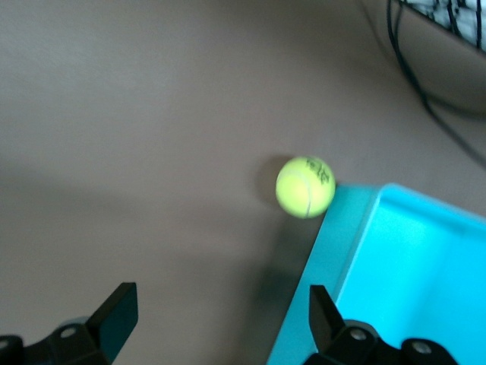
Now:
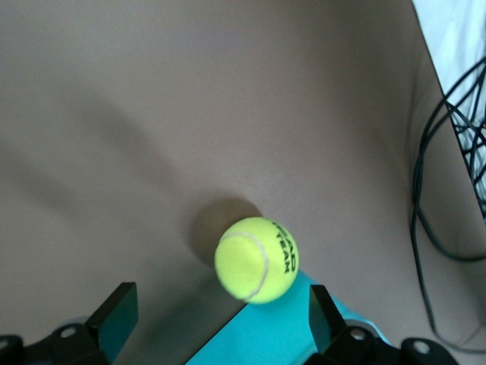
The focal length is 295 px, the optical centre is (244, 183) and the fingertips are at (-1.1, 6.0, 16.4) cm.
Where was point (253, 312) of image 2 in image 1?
[325, 224]
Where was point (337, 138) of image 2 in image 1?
[322, 79]
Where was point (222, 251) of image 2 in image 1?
[279, 191]
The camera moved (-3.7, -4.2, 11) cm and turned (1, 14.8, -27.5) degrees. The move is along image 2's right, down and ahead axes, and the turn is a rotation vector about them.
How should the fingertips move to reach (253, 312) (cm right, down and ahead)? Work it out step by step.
In image 1: (325, 224)
Lens distortion: small
Without the rotation = (325, 224) rotated by (-1, -14.8, 27.5) degrees = (221, 242)
Disparity in y = 242 - 312 = -70 px
Pixels from centre = 242 - 183 = 59 px
Depth = (focal length × move down - pixels from centre × move ahead) / disparity = (295 × (-4.2) - 59 × 11) / (-70) = (-1239 - 649) / (-70) = -1888 / (-70) = 27.0 cm
Right of the camera = (x - centre x) × depth / focal length = (253 - 244) × 27.0 / 295 = 0.8 cm
Down from the camera = (y - centre y) × depth / focal length = (312 - 183) × 27.0 / 295 = 11.8 cm
From the fingertips = (right, down, depth) - fingertips = (0.8, 11.8, 27.0) - (-1.1, 6.0, 16.4) = (1.9, 5.8, 10.6) cm
Between the fingers? no
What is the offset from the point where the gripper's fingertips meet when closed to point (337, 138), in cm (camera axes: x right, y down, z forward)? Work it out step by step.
In image 1: (322, 79)
Lens distortion: small
Without the rotation = (322, 79) rotated by (-1, -14.8, 27.5) degrees = (282, 117)
Disparity in x = 282 - 337 = -55 px
Pixels from centre = 282 - 244 = 38 px
Depth = (focal length × move right - pixels from centre × move ahead) / disparity = (295 × (-3.7) - 38 × 11) / (-55) = (-1091.5 - 418) / (-55) = -1509.5 / (-55) = 27.4 cm
Right of the camera = (x - centre x) × depth / focal length = (337 - 244) × 27.4 / 295 = 8.6 cm
Down from the camera = (y - centre y) × depth / focal length = (138 - 183) × 27.4 / 295 = -4.2 cm
From the fingertips = (right, down, depth) - fingertips = (8.6, -4.2, 27.4) - (-1.1, 6.0, 16.4) = (9.7, -10.2, 11.0) cm
Between the fingers? no
